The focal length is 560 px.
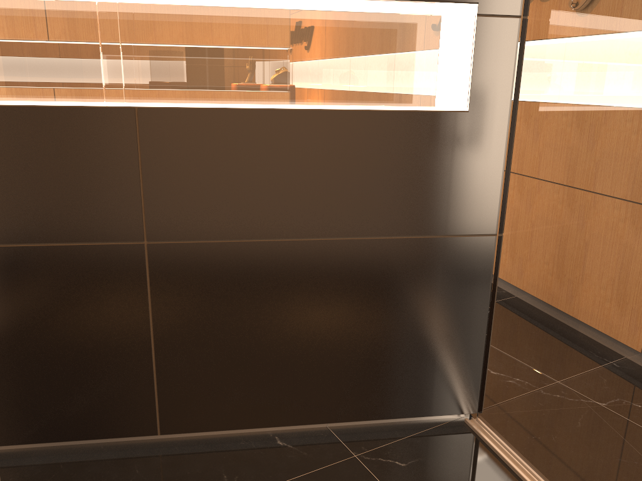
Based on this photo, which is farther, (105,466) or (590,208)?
(105,466)

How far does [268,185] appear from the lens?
7.19ft

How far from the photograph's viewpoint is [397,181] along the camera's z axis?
2265mm

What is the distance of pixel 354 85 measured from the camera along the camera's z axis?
7.02ft

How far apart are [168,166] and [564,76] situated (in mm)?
1476

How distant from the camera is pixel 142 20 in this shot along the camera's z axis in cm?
197

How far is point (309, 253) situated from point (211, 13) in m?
0.98

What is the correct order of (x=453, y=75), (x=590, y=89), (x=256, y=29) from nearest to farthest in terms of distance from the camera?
1. (x=590, y=89)
2. (x=256, y=29)
3. (x=453, y=75)

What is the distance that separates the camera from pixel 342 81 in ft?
6.98

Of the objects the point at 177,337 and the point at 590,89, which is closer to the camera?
the point at 590,89

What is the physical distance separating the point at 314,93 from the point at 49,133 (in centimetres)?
98

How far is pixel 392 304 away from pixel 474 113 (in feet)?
2.84

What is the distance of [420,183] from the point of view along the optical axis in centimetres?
228

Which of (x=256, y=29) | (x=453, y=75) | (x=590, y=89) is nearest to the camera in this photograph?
(x=590, y=89)

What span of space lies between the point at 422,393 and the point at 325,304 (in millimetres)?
653

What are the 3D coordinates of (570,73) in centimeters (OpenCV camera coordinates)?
(87, -58, 193)

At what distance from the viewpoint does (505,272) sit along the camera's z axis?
235 cm

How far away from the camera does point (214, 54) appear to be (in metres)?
2.04

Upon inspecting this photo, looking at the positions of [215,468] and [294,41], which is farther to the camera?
[215,468]

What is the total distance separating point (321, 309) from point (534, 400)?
93cm

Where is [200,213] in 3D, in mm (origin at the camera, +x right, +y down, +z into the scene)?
(-472, -107, 2185)

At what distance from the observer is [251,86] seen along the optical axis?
82.1 inches

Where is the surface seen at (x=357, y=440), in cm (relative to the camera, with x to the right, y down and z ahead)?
(17, 90, 251)
